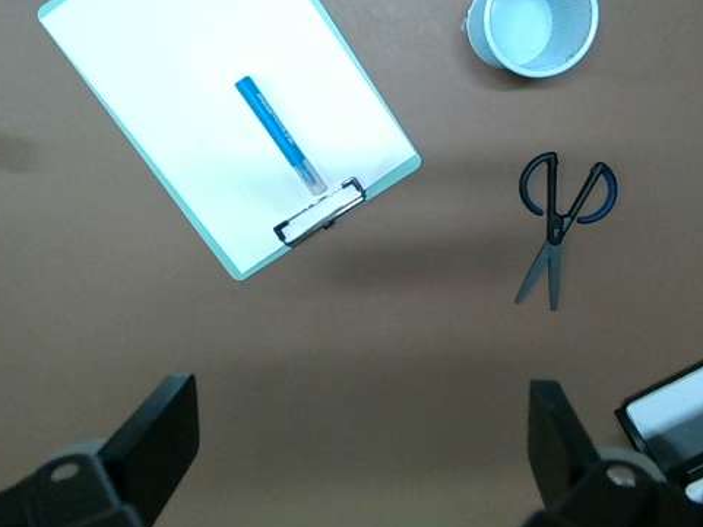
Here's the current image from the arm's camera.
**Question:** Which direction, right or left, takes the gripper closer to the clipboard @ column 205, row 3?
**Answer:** left

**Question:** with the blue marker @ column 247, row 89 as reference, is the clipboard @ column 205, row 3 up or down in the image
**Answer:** up

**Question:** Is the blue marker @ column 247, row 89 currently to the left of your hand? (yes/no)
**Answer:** yes

